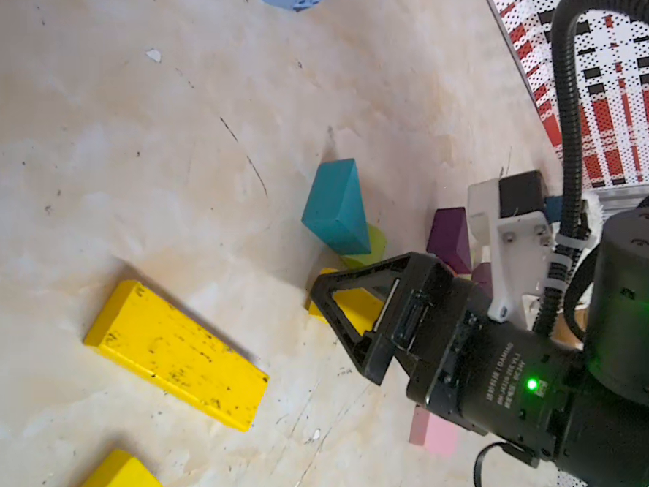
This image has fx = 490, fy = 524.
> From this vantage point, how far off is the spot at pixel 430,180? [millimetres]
445
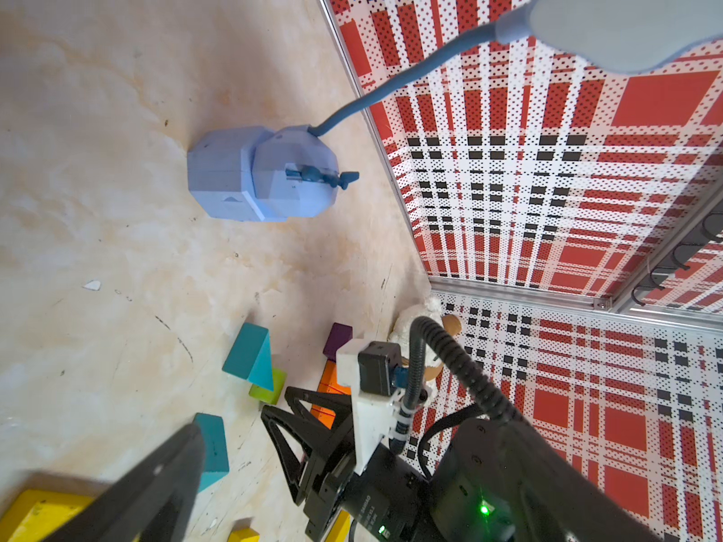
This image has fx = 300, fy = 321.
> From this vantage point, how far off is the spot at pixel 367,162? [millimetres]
451
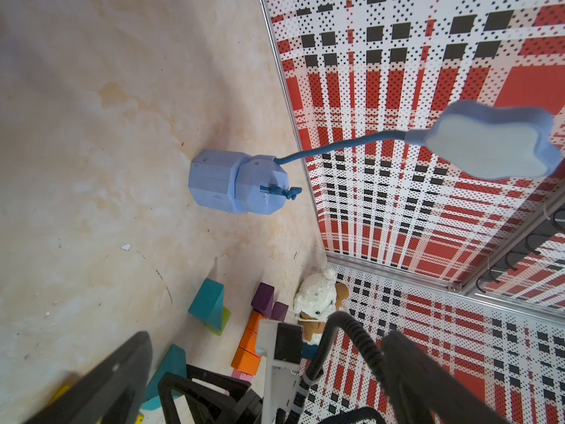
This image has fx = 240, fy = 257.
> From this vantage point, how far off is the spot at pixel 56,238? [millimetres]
146
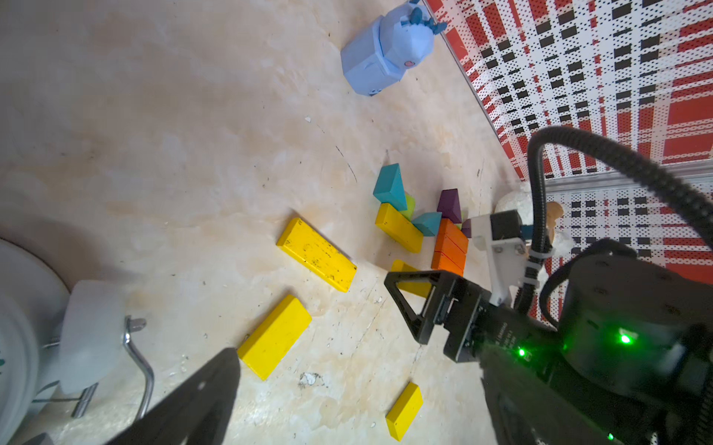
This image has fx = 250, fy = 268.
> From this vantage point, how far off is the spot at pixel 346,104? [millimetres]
297
